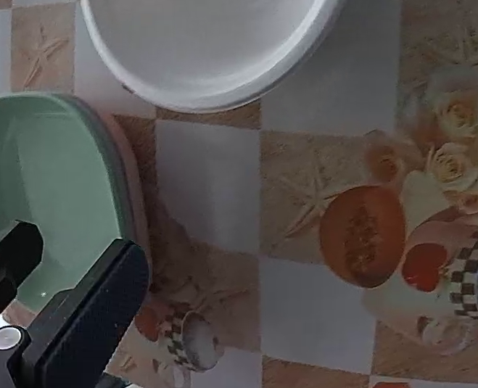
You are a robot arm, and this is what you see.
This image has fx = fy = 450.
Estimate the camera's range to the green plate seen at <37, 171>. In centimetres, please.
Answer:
30.8
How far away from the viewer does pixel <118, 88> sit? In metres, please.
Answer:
0.270
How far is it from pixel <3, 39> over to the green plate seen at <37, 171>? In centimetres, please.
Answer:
11.1
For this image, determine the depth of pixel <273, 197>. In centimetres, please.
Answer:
24.5
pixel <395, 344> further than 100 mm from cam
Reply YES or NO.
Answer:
YES
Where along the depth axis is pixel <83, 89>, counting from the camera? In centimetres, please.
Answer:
28.3
